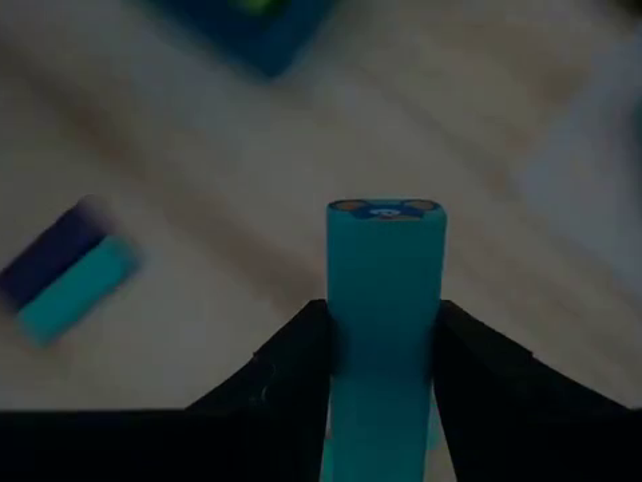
- For the log: distance between the surface at (302, 22) and the surface at (117, 59)?
- Approximately 0.12 m
- How far is the surface at (284, 360) from where the picture was taken?
- Approximately 0.07 m
- Please estimate how far the cyan block at (384, 268) lies from the surface at (460, 147).
- Approximately 0.20 m
- I'd like to know which is nearer the camera: the cyan block at (384, 268) or the surface at (302, 22).
- The cyan block at (384, 268)
- From this vantage point, how far off is the surface at (117, 59)?
- Approximately 0.27 m
- Need depth of the surface at (258, 303) from the camera.
- Approximately 0.28 m
